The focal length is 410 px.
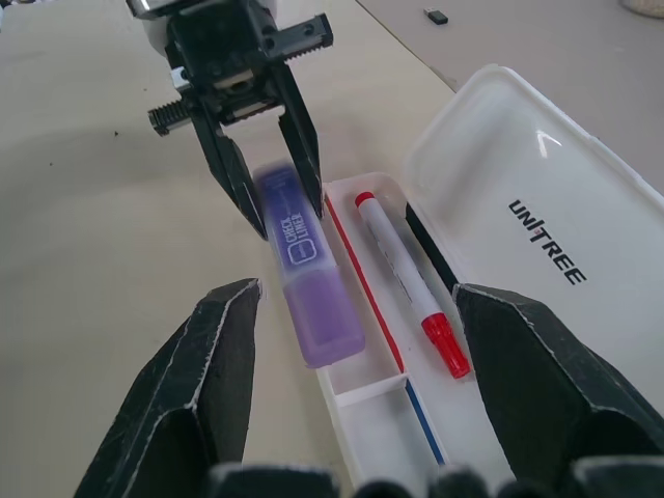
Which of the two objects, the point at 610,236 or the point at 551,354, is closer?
the point at 551,354

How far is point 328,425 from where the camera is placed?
19.2 centimetres

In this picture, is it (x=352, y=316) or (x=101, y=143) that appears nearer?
(x=352, y=316)

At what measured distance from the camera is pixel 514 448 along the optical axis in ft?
0.251

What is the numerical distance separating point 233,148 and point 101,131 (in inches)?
7.70

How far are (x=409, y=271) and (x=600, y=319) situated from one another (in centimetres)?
9.4

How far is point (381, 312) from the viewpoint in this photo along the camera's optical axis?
22.6 cm

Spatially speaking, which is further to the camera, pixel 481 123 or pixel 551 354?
pixel 481 123

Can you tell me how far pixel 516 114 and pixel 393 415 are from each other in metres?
0.167

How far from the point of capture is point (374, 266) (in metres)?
0.245

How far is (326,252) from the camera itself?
0.593 feet

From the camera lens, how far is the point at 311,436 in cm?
18.9

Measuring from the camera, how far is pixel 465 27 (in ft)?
1.436

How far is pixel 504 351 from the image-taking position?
0.080 m

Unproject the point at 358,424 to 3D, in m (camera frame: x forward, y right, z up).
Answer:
(0.190, 0.014, -0.082)

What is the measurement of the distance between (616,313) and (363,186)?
166 mm

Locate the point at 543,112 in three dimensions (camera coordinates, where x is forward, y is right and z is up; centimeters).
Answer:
(20.7, 10.9, 6.9)

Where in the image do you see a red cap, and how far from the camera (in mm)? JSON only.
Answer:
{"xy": [446, 344], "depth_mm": 205}
